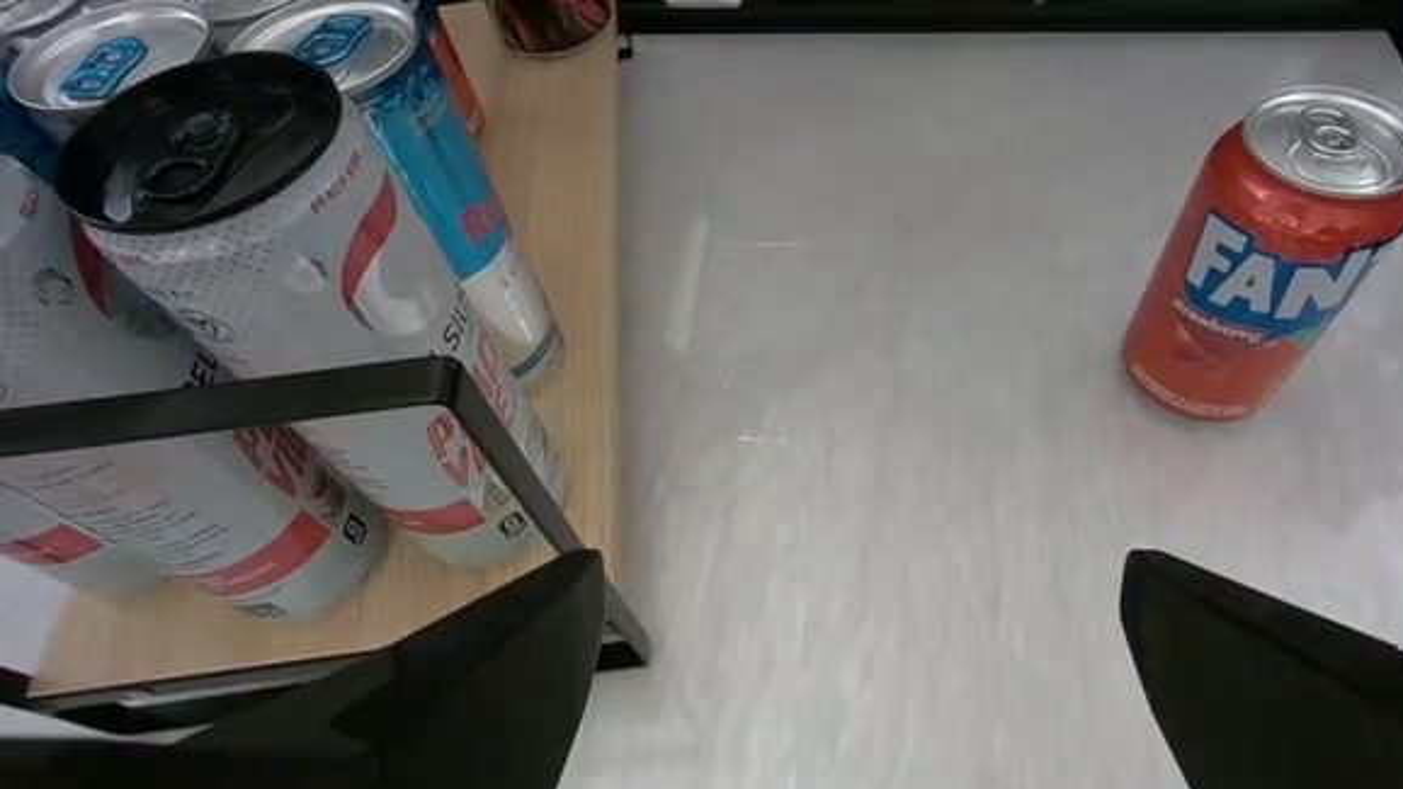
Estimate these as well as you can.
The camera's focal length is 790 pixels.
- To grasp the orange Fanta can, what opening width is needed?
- Approximately 65 millimeters
